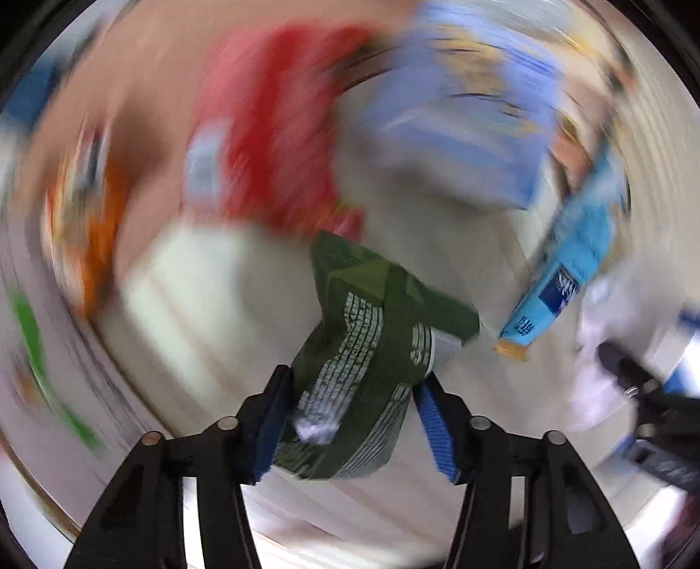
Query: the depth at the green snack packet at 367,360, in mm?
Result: It's about 94 mm away.
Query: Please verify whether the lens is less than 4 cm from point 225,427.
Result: Nope.
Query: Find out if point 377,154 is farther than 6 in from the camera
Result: Nope.
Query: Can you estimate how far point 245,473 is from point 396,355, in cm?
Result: Somewhere around 6.5 cm.
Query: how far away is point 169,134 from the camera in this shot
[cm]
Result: Somewhere near 12.1 cm.
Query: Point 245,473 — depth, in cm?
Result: It's roughly 5.8 cm from the lens.
